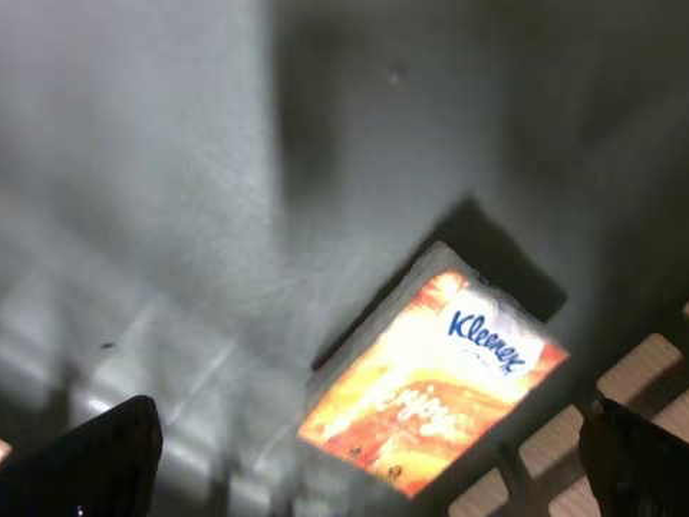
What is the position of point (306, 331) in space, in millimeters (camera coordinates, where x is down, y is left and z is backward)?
(26, 13, -168)

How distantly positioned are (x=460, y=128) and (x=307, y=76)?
49mm

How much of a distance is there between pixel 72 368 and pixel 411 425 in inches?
4.94

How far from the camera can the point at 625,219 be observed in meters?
0.150

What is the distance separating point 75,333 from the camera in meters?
0.171

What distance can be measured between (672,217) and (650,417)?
6.6 cm

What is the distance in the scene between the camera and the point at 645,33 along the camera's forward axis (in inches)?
5.21

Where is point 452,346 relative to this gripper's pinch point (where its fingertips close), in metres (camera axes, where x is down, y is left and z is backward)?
(-0.008, -0.027, -0.038)

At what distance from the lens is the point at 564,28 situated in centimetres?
13.2

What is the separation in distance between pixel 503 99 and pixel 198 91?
9.2 cm

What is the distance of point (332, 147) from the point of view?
0.145 m

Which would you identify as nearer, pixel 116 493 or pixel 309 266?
pixel 116 493

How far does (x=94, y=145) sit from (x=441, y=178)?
10.9 cm

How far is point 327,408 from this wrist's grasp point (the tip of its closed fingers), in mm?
49

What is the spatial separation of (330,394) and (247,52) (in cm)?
10.4

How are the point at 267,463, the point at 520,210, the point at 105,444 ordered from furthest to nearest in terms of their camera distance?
the point at 267,463, the point at 520,210, the point at 105,444

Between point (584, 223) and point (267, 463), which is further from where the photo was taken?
point (267, 463)

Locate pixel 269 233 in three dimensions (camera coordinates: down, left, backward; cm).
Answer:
(-0.8, 2.5, -15.6)

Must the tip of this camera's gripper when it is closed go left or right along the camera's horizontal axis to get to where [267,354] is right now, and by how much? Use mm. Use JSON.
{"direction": "left", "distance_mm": 32}

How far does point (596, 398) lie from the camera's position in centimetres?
14.9

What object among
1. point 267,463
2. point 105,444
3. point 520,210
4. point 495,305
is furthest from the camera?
point 267,463

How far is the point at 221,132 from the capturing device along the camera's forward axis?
0.145m

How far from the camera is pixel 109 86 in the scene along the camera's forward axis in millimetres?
141

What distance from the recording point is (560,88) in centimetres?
13.8

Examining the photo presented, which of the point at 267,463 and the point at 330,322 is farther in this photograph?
the point at 267,463

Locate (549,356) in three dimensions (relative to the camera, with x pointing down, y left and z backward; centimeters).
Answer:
(2.9, -6.1, -13.6)

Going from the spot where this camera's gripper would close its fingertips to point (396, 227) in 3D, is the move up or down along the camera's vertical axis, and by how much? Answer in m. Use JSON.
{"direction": "up", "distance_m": 0.044}
